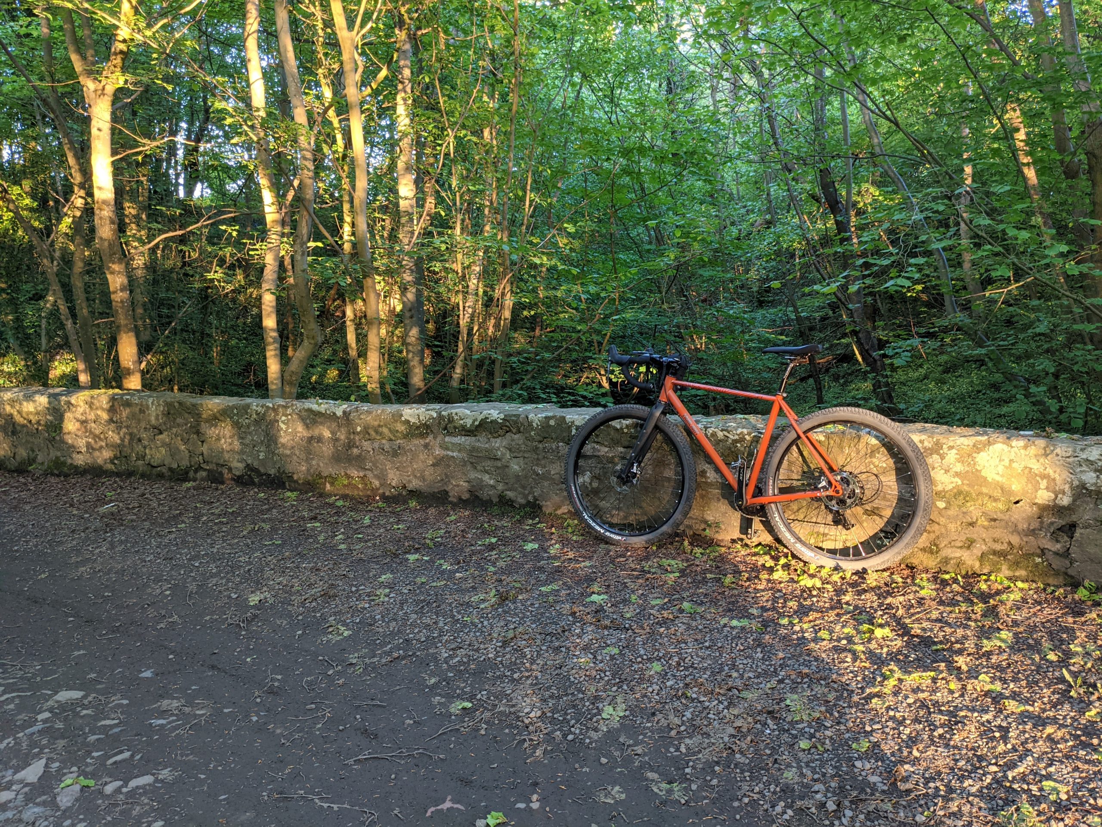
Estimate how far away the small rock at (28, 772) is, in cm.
197.0
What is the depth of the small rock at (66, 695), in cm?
241.0
